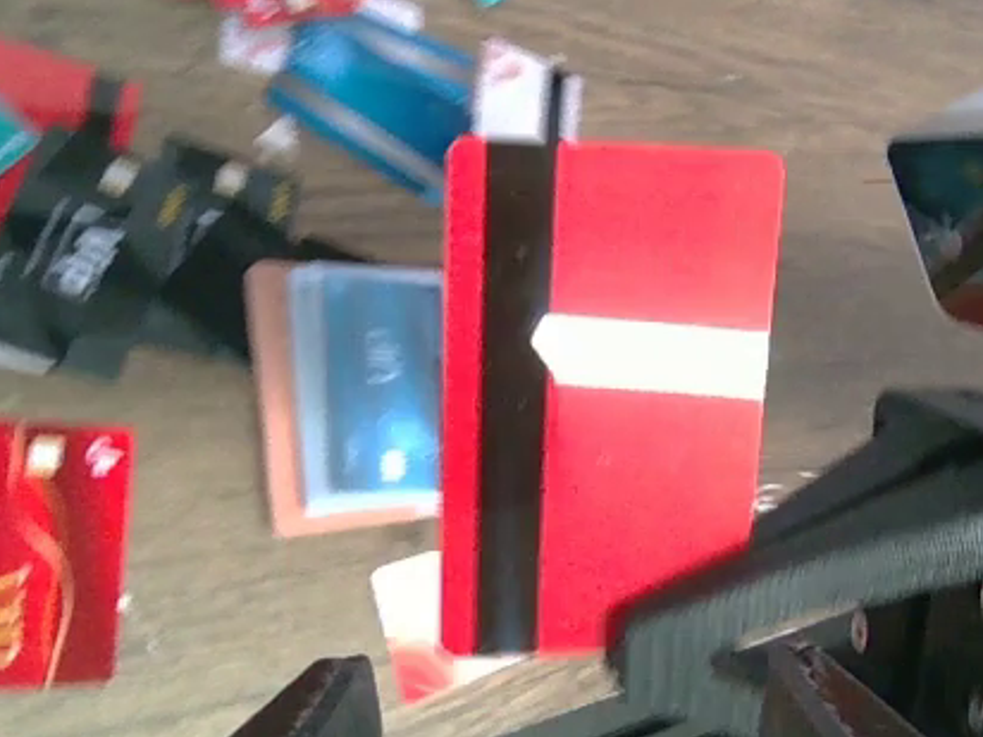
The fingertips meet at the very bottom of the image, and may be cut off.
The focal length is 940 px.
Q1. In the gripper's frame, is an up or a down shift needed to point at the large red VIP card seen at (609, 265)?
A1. up

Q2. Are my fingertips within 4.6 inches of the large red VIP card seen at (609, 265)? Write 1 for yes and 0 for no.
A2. 1

